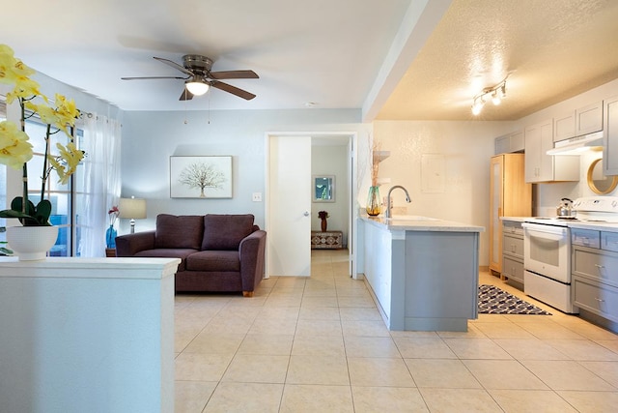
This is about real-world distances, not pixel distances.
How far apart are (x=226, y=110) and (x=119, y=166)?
1.66 metres

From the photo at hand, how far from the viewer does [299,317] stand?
2.91 metres

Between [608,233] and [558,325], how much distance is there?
89 cm

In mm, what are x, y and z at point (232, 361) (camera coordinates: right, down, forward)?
(-515, 1037, 2105)

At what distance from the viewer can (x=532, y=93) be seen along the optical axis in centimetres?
362

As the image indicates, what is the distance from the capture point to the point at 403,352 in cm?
224

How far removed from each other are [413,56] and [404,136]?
2.61 m

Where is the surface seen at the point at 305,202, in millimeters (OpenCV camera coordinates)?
(-48, -55, 4480)

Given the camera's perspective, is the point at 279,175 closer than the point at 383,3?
No

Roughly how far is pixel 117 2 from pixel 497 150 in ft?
16.2

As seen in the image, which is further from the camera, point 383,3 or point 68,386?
point 383,3

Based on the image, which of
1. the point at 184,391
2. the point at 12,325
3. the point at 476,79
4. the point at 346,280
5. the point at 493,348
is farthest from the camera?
the point at 346,280

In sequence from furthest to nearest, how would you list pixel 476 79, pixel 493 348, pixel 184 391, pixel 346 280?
1. pixel 346 280
2. pixel 476 79
3. pixel 493 348
4. pixel 184 391

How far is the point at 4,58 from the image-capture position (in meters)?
0.95

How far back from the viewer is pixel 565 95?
3662 mm

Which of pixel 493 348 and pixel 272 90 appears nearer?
pixel 493 348

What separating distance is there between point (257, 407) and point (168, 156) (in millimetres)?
3761

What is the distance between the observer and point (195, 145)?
446 centimetres

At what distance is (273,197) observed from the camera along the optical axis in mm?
4504

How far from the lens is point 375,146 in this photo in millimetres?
4379

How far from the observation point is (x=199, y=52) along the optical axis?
8.88ft

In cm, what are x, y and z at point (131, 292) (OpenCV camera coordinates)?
(-61, 30, 108)

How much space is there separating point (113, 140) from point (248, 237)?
92.3 inches
